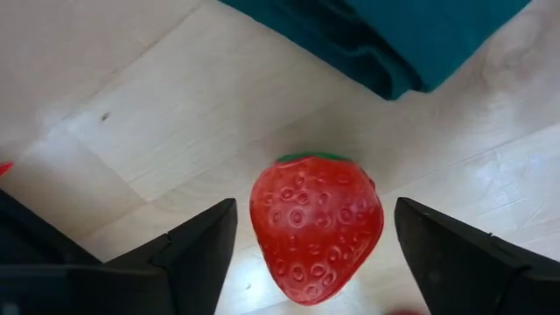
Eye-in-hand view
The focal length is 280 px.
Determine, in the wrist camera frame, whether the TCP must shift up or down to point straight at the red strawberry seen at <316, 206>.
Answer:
Up.
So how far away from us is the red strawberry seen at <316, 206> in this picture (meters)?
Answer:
0.083 m.
